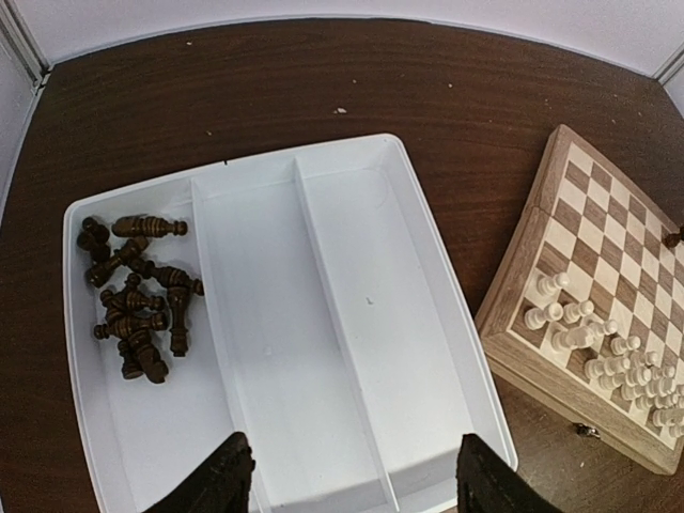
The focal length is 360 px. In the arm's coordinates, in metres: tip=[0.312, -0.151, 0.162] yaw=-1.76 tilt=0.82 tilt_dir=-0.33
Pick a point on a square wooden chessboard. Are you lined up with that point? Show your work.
Square wooden chessboard: pixel (590, 227)
Where the gripper would land if lowered vertically: (324, 424)
Error right in the picture ≈ 0.245 m
Error up in the picture ≈ 0.159 m
Picture right, in the arm's axes = (cos(yaw), sin(yaw)) = (cos(-1.76), sin(-1.76)) = (-0.188, -0.982)
Picture up, in the arm's axes = (-sin(yaw), cos(yaw)) = (0.982, -0.188)
Move = error right × picture right + error up × picture up = 0.245 × (-0.188, -0.982) + 0.159 × (0.982, -0.188) = (0.110, -0.270) m
New position = tip + move = (0.312, -0.151) + (0.110, -0.270) = (0.422, -0.421) m
Length of the move = √(0.110² + (-0.270)²) = 0.292 m
Lined up (within 0.02 m)? 0.292 ≥ 0.02, so no
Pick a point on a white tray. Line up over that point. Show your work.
White tray: pixel (336, 352)
Where the gripper would land if lowered vertically: (324, 424)
Error right in the picture ≈ 0.008 m
Error up in the picture ≈ 0.050 m
Picture right, in the arm's axes = (cos(yaw), sin(yaw)) = (cos(-1.76), sin(-1.76)) = (-0.188, -0.982)
Picture up, in the arm's axes = (-sin(yaw), cos(yaw)) = (0.982, -0.188)
Move = error right × picture right + error up × picture up = 0.008 × (-0.188, -0.982) + 0.050 × (0.982, -0.188) = (0.048, -0.017) m
New position = tip + move = (0.312, -0.151) + (0.048, -0.017) = (0.360, -0.168) m
Length of the move = √(0.048² + (-0.017)²) = 0.051 m
Already lined up (within 0.02 m)? 0.051 ≥ 0.02, so no
